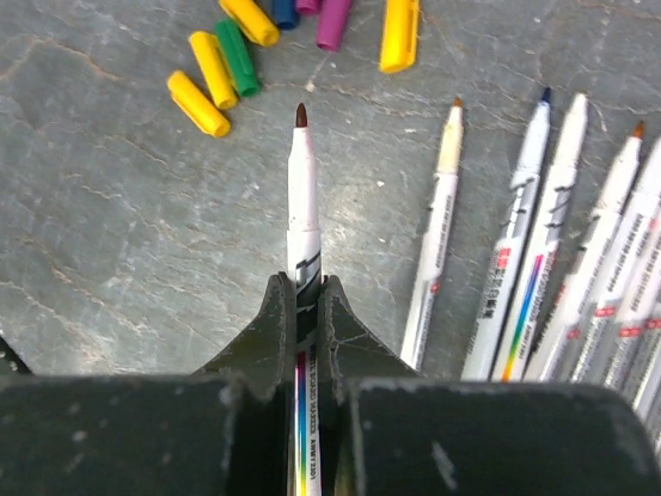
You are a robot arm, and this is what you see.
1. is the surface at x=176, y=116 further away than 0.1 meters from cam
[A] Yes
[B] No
A
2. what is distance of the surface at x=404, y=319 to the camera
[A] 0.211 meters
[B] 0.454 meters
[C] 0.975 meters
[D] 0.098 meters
A
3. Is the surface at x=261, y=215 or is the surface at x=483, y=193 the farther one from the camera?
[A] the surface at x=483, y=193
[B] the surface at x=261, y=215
B
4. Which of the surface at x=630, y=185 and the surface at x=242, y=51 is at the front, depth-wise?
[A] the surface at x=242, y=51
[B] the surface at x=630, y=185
B
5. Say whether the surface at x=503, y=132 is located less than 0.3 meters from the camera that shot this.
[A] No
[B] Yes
B
